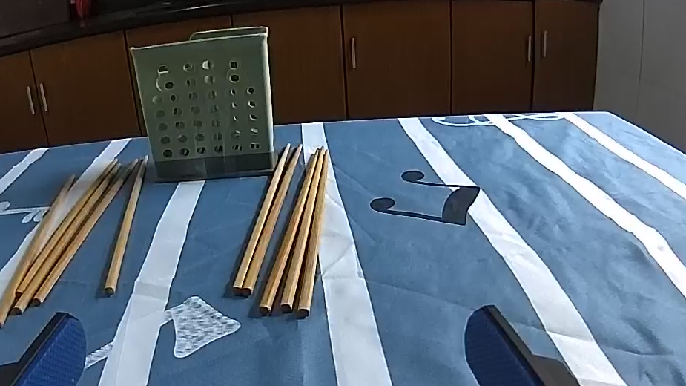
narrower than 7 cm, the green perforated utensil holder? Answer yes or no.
No
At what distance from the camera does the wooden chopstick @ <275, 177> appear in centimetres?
43.6 cm
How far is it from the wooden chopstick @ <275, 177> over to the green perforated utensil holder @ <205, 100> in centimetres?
9.9 cm
